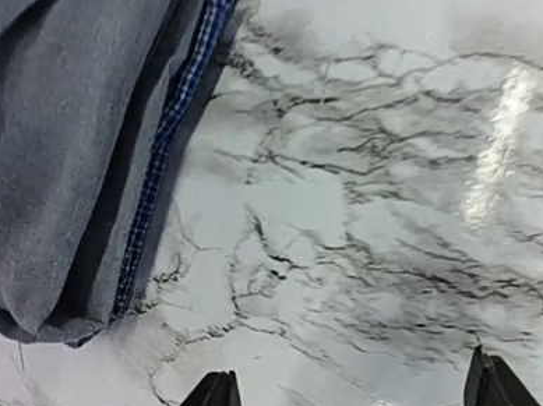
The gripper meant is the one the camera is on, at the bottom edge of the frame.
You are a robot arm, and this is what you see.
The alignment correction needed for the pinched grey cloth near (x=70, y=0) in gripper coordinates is 0.11 m to the left and 0.07 m up.
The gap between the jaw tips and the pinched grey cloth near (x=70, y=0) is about 0.17 m.
